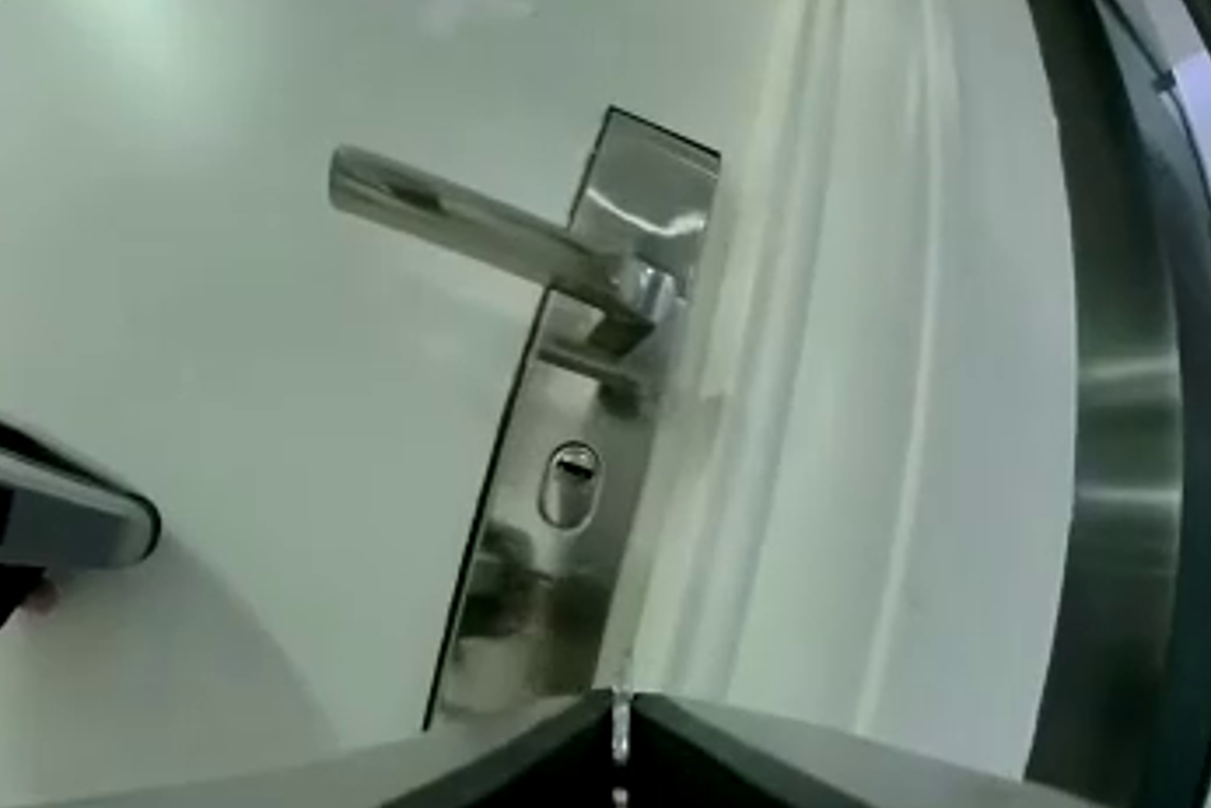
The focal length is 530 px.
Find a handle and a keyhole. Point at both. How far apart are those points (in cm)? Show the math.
Handle: at (484, 222), depth ≈ 17.1 cm
Keyhole: at (575, 487), depth ≈ 22.9 cm
Offset across the image ≈ 9.9 cm
Depth offset = 22.9 - 17.1 = 5.8 cm
Total distance = sqrt(offset across the image^2 + depth offset^2) = sqrt(9.9^2 + 5.8^2) = 11.5 cm
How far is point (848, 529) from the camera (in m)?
0.226
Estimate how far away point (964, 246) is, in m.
0.287
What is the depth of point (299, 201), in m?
0.211
